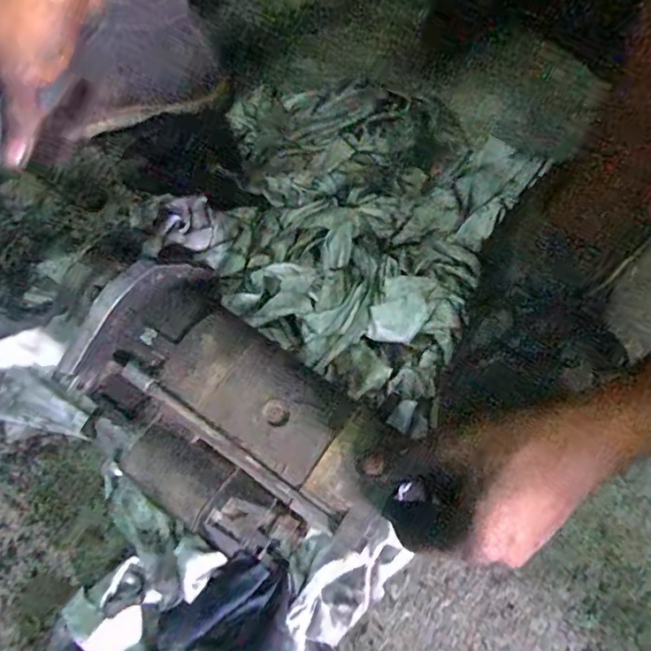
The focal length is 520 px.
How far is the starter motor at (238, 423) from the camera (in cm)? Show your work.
Edges: (93, 302), (345, 528)
Physical span ~ 24.0 cm
Span in pixels = sqrt((345 - 93)**2 + (528 - 302)**2) = 338 px
Distance from the camera = focal length * physical span / span in pixels = 520 * 24.0 / 338 = 36.9 cm
